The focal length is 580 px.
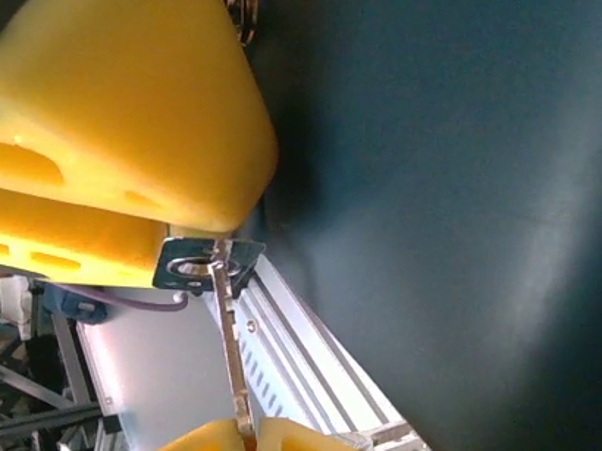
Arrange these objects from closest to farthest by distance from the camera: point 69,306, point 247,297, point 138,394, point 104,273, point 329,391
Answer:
point 104,273, point 329,391, point 247,297, point 138,394, point 69,306

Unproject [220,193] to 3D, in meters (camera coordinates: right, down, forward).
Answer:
(-0.010, -0.004, 0.073)

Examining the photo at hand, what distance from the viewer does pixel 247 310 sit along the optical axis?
47.6cm

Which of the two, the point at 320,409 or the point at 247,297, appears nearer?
the point at 320,409

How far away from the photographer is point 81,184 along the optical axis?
0.069 m

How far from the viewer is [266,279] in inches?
17.66

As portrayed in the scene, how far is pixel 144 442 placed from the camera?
0.740 m

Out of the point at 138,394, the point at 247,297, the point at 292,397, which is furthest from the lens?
the point at 138,394

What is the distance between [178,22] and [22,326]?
1.406 meters

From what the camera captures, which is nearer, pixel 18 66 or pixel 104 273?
pixel 18 66

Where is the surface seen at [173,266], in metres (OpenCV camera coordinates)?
(-0.020, 0.007, 0.090)

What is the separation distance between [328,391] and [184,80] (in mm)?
348

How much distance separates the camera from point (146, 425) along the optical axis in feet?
2.389

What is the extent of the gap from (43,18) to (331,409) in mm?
367

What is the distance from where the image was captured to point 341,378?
1.233 feet

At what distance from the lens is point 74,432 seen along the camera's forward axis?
2.992m

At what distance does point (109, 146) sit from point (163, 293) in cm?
58.9

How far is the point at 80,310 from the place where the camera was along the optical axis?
2.682 ft

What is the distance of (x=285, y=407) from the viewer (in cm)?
43.7

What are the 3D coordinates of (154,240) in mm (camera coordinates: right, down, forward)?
(-26, 3, 99)

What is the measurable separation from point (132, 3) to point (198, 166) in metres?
0.020

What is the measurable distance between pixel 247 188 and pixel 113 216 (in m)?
0.036

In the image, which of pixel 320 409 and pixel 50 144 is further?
pixel 320 409
